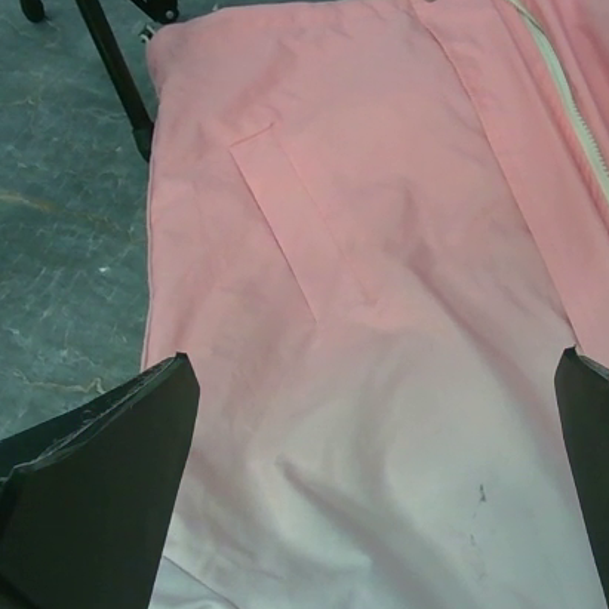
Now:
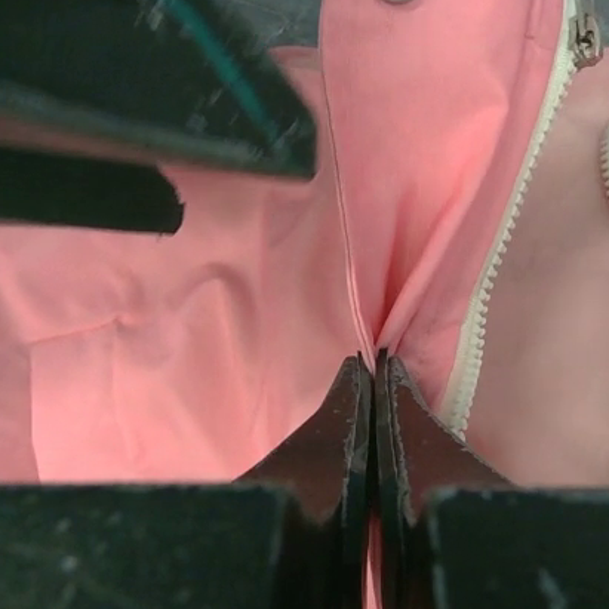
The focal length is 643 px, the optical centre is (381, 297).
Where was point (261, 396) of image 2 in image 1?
[345, 132]
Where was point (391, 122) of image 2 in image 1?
out of view
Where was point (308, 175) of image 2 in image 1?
moved
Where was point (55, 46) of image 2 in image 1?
out of view
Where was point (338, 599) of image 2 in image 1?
on the gripper
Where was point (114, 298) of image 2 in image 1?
[257, 120]
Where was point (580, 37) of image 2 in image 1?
out of view
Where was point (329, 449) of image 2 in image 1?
on the gripper
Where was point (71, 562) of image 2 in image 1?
on the gripper
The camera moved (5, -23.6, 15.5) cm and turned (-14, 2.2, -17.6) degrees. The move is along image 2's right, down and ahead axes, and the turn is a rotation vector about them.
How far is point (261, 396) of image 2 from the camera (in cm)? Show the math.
Match in image 1: (345, 132)
Lens distortion: small
With the camera's turn undone = (345, 132) rotated by (14, -2.2, 17.6) degrees = (398, -56)
Parallax in y = -56 - 396 = -452 px
Pixels from centre = -56 - 297 = -353 px
Depth = (focal length * move down - pixels from centre * move ahead) / parallax = (643 * (-23.6) - (-353) * 15.5) / (-452) = (-15174.8 - (-5471.5)) / (-452) = -9703.3 / (-452) = 21.5 cm
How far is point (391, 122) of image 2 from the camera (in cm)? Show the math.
Match in image 1: out of view, so can't triangulate
Estimated depth ~ 13.6 cm
